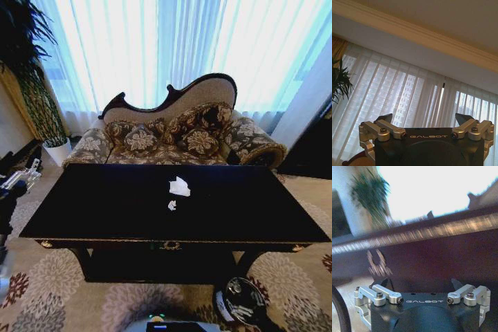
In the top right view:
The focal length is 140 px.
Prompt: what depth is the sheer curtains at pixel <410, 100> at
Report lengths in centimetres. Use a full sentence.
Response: From the viewpoint of this photo, the sheer curtains at pixel <410, 100> is 245.7 cm away.

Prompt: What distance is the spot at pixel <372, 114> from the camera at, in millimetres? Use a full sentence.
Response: The range from the camera to the spot at pixel <372, 114> is 2264 mm.

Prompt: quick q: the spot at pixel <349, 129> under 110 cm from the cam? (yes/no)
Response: no

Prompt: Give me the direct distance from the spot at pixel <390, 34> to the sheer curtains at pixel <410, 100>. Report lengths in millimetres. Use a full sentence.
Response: The 3D distance between the spot at pixel <390, 34> and the sheer curtains at pixel <410, 100> comes to 1182 mm.

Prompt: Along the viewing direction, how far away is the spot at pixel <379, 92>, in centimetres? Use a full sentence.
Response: The spot at pixel <379, 92> appears at a camera distance of 239.2 cm.

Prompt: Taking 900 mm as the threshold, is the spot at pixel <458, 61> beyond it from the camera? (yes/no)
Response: yes

